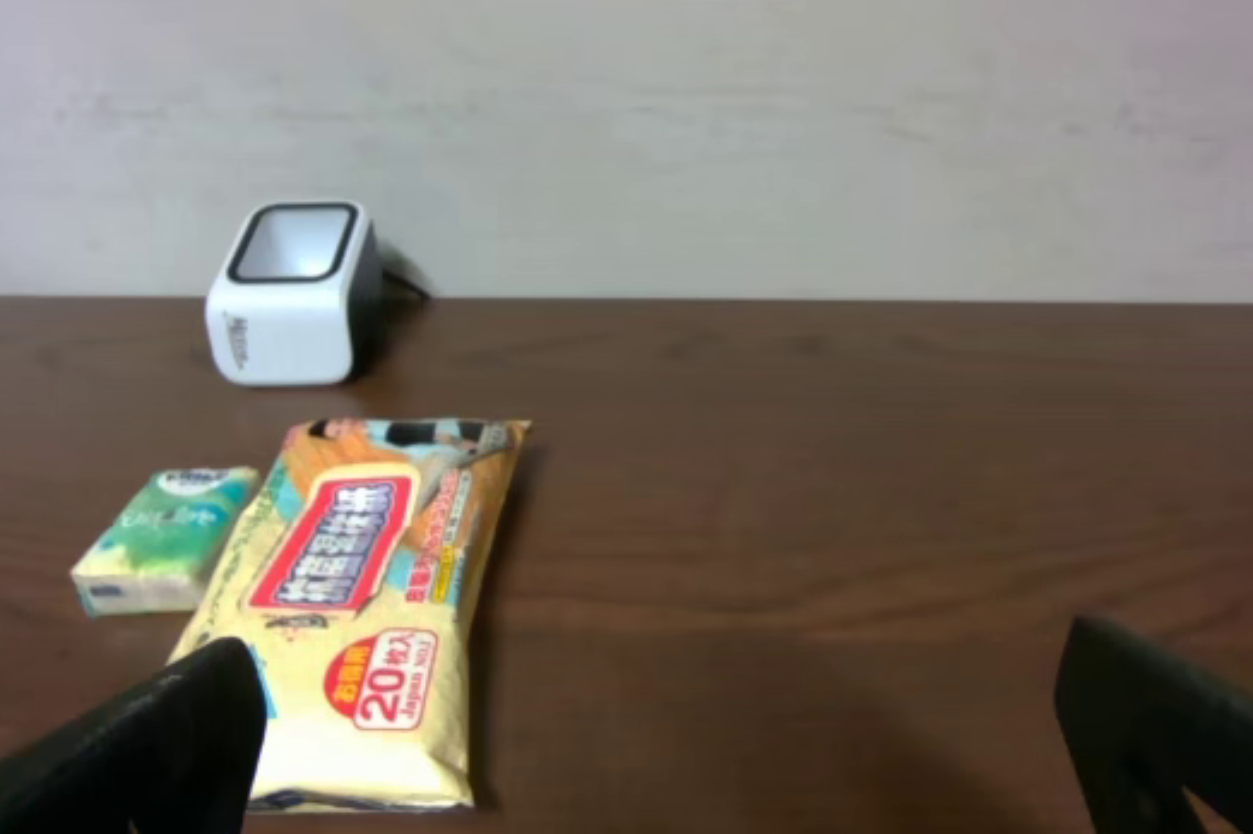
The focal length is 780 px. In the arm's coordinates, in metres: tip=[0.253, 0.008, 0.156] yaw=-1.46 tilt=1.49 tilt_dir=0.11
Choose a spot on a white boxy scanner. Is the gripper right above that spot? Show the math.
White boxy scanner: pixel (297, 292)
Spot straight below the gripper: below the picture
Offset right in the picture ≈ -0.212 m
Offset up in the picture ≈ 0.380 m
Picture right, in the arm's axes = (cos(yaw), sin(yaw)) = (cos(-1.46), sin(-1.46)) = (0.111, -0.994)
Picture up, in the arm's axes = (-sin(yaw), cos(yaw)) = (0.994, 0.111)
Move = offset right × picture right + offset up × picture up = -0.212 × (0.111, -0.994) + 0.380 × (0.994, 0.111) = (0.354, 0.253) m
New position = tip + move = (0.253, 0.008) + (0.354, 0.253) = (0.607, 0.261) m
Length of the move = √(0.354² + 0.253²) = 0.435 m
Lined up (within 0.02 m)? 0.435 ≥ 0.02, so no
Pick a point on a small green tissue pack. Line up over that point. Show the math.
Small green tissue pack: pixel (167, 529)
Spot straight below the gripper: below the picture
Offset right in the picture ≈ -0.206 m
Offset up in the picture ≈ 0.199 m
Picture right, in the arm's axes = (cos(yaw), sin(yaw)) = (cos(-1.46), sin(-1.46)) = (0.111, -0.994)
Picture up, in the arm's axes = (-sin(yaw), cos(yaw)) = (0.994, 0.111)
Move = offset right × picture right + offset up × picture up = -0.206 × (0.111, -0.994) + 0.199 × (0.994, 0.111) = (0.175, 0.227) m
New position = tip + move = (0.253, 0.008) + (0.175, 0.227) = (0.428, 0.235) m
Length of the move = √(0.175² + 0.227²) = 0.287 m
Already lined up (within 0.02 m)? 0.287 ≥ 0.02, so no
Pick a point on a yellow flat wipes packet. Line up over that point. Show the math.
Yellow flat wipes packet: pixel (376, 599)
Spot straight below the gripper: below the picture
Offset right in the picture ≈ -0.098 m
Offset up in the picture ≈ 0.146 m
Picture right, in the arm's axes = (cos(yaw), sin(yaw)) = (cos(-1.46), sin(-1.46)) = (0.111, -0.994)
Picture up, in the arm's axes = (-sin(yaw), cos(yaw)) = (0.994, 0.111)
Move = offset right × picture right + offset up × picture up = -0.098 × (0.111, -0.994) + 0.146 × (0.994, 0.111) = (0.134, 0.114) m
New position = tip + move = (0.253, 0.008) + (0.134, 0.114) = (0.387, 0.122) m
Length of the move = √(0.134² + 0.114²) = 0.176 m
Already lined up (within 0.02 m)? 0.176 ≥ 0.02, so no
